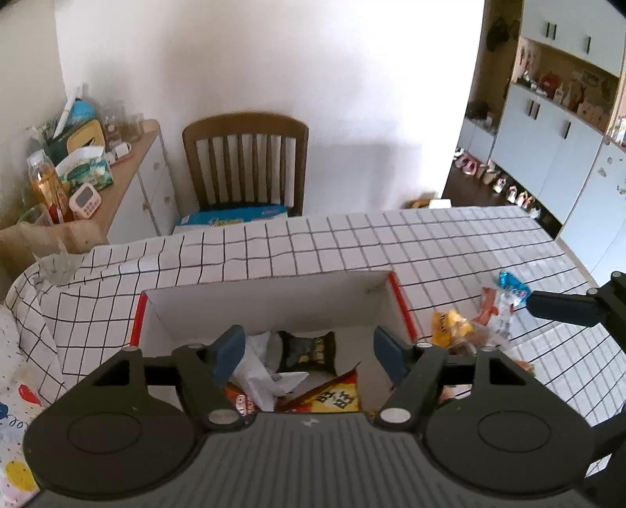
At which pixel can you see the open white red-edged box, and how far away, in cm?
[270,297], 30.7 cm

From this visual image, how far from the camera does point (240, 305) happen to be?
0.308 metres

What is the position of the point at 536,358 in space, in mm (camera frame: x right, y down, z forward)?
(340, 147, 324)

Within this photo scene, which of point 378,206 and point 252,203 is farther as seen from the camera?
point 378,206

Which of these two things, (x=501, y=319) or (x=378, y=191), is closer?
(x=501, y=319)

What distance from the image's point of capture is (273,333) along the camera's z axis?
0.336 meters

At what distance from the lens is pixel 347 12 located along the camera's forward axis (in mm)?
693

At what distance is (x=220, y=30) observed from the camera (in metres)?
0.667

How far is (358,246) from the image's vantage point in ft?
1.562

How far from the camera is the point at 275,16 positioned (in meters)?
0.672

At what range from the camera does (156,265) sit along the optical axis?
1.381 feet

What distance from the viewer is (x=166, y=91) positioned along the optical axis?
762 mm

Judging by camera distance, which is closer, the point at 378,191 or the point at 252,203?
the point at 252,203

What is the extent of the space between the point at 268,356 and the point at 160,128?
909mm

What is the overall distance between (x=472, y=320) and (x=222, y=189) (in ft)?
3.136

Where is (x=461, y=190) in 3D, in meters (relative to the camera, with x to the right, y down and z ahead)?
(1.215, -0.564, 2.092)

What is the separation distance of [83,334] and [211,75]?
83.5 cm

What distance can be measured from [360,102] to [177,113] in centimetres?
65.0
